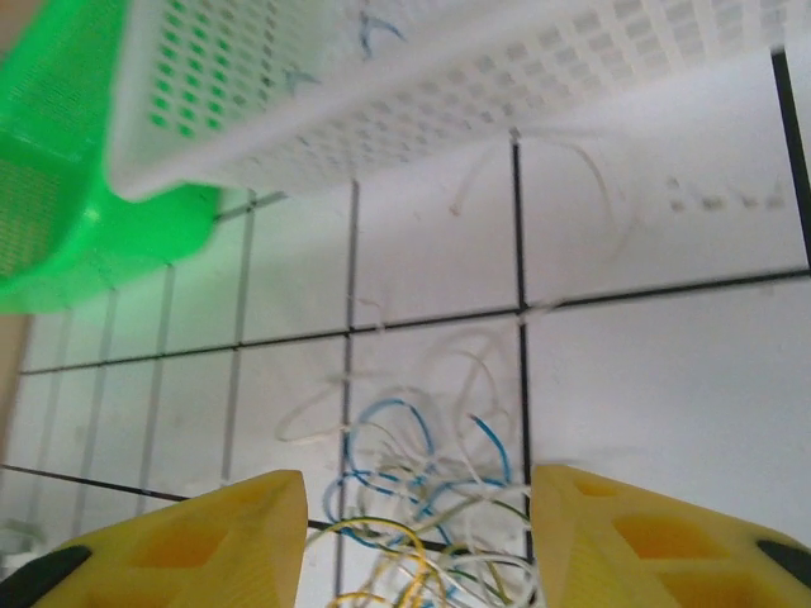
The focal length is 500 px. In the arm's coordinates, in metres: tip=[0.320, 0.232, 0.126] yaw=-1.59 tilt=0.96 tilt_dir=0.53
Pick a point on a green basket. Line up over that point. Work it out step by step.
Green basket: pixel (74, 241)
Going straight down, the gripper lands at: (604, 478)
Offset right in the picture ≈ -0.248 m
Offset up in the picture ≈ 0.130 m
Picture right, in the arm's axes = (cos(yaw), sin(yaw)) = (cos(-1.59), sin(-1.59)) = (-0.019, -1.000)
Picture up, in the arm's axes = (-sin(yaw), cos(yaw)) = (1.000, -0.019)
Move = offset right · picture right + offset up · picture up = -0.248 · (-0.019, -1.000) + 0.130 · (1.000, -0.019) = (0.135, 0.246) m
Goal = tip + move = (0.320, 0.232) + (0.135, 0.246) = (0.455, 0.478) m
Length of the move = √(0.135² + 0.246²) = 0.281 m
Lined up already (within 0.02 m)? 0.281 ≥ 0.02, so no
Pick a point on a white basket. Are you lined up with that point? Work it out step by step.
White basket: pixel (294, 95)
Going straight down, the gripper lands at: (604, 478)
Offset right in the picture ≈ -0.048 m
Offset up in the picture ≈ 0.119 m
Picture right, in the arm's axes = (cos(yaw), sin(yaw)) = (cos(-1.59), sin(-1.59)) = (-0.019, -1.000)
Picture up, in the arm's axes = (-sin(yaw), cos(yaw)) = (1.000, -0.019)
Move = offset right · picture right + offset up · picture up = -0.048 · (-0.019, -1.000) + 0.119 · (1.000, -0.019) = (0.120, 0.046) m
Goal = tip + move = (0.320, 0.232) + (0.120, 0.046) = (0.440, 0.278) m
Length of the move = √(0.120² + 0.046²) = 0.129 m
Lined up (within 0.02 m)? 0.129 ≥ 0.02, so no
